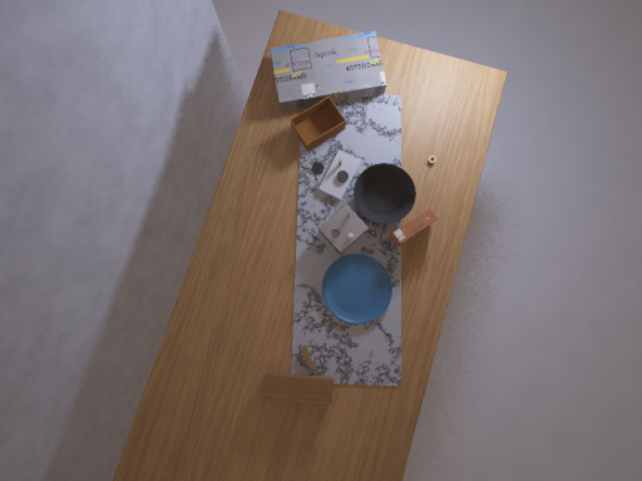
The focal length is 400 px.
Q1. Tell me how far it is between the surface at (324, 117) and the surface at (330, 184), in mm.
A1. 170 millimetres

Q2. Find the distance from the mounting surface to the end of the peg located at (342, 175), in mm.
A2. 8 millimetres

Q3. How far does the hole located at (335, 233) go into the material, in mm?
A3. 13 millimetres

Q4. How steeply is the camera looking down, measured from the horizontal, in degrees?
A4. 82°

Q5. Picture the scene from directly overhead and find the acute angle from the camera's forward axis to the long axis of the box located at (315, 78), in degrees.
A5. 84°

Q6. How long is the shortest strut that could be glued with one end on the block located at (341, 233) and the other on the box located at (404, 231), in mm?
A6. 51 millimetres

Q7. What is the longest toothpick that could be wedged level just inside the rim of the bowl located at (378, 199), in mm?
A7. 134 millimetres

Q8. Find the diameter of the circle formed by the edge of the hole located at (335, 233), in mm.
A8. 20 millimetres

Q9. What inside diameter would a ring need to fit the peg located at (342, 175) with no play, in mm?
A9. 27 millimetres

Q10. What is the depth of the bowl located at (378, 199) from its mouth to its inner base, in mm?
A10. 45 millimetres

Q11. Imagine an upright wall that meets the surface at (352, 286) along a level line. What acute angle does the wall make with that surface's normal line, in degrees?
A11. 0°

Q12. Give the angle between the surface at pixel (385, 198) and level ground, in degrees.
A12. 0°

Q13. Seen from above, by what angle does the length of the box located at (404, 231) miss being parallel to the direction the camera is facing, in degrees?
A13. 60°

